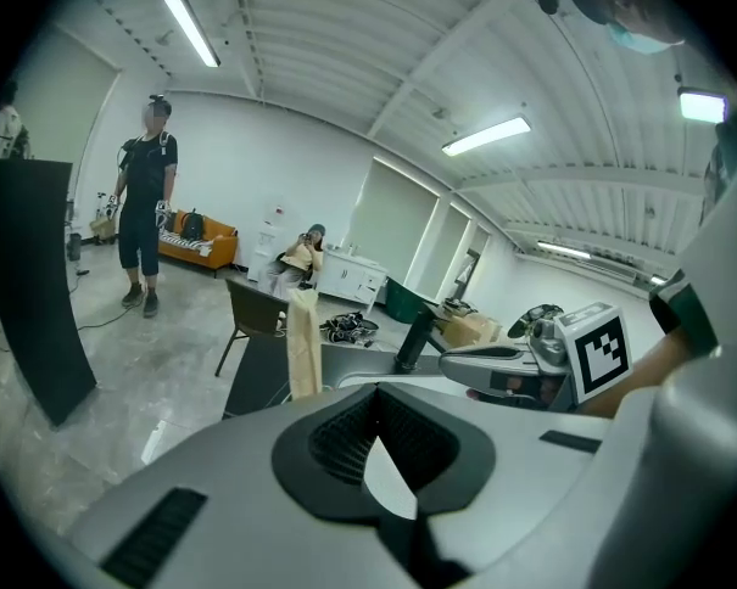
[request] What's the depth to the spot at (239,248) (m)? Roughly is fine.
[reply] 2.5 m
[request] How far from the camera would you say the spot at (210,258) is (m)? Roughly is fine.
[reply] 1.9 m
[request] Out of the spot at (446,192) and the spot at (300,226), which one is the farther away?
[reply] the spot at (446,192)
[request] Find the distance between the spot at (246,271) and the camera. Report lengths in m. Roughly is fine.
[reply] 2.7 m
